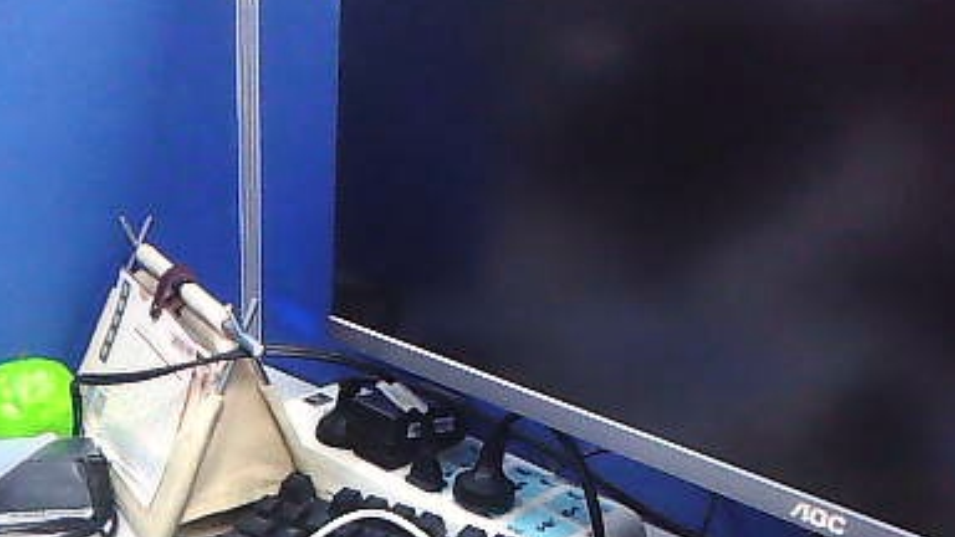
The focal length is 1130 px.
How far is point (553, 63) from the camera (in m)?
0.524
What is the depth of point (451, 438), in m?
0.727
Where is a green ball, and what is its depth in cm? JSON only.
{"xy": [11, 399], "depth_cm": 74.3}
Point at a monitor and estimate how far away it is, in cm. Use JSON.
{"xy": [739, 130], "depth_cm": 47.3}
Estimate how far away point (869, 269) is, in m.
0.455
